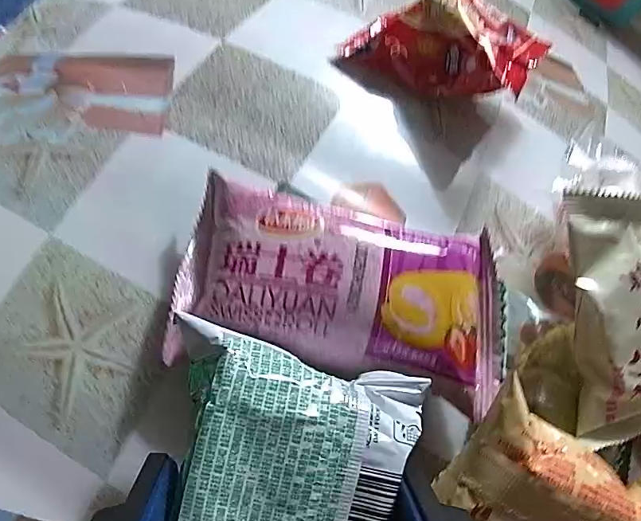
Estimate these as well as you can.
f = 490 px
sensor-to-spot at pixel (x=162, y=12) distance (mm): 223
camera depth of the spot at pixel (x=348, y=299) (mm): 136
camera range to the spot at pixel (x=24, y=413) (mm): 133
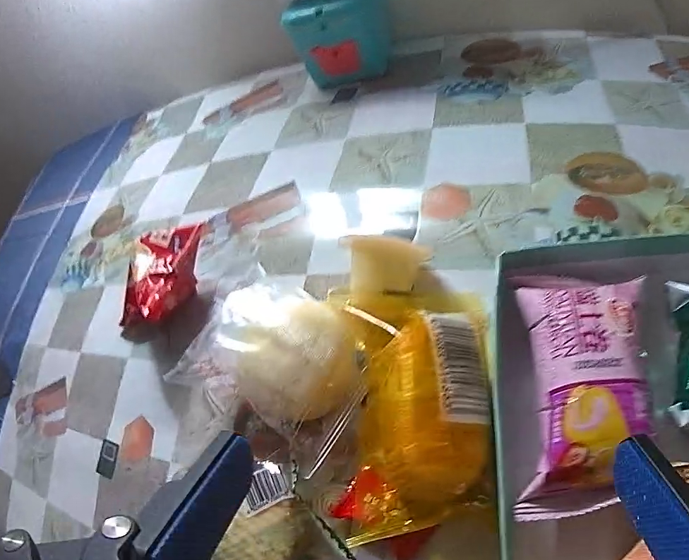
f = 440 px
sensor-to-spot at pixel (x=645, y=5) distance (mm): 274
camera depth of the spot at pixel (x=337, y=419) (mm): 194
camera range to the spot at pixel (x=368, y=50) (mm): 339
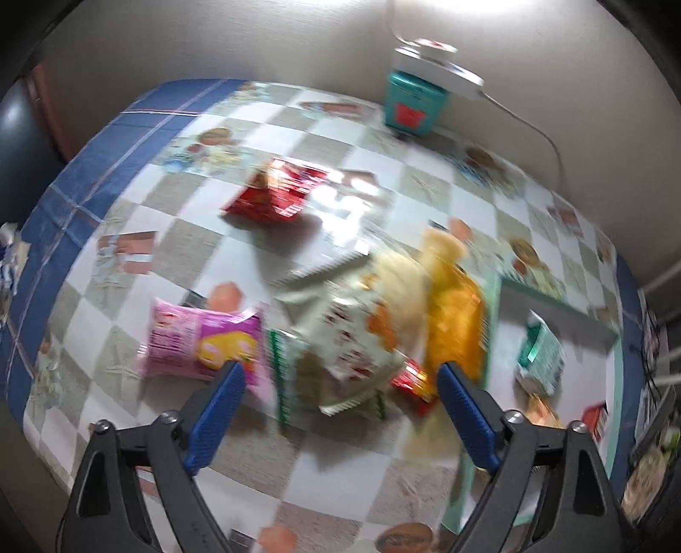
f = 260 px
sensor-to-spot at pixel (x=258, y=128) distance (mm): 291
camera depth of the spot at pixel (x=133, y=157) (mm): 254
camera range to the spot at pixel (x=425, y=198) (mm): 273
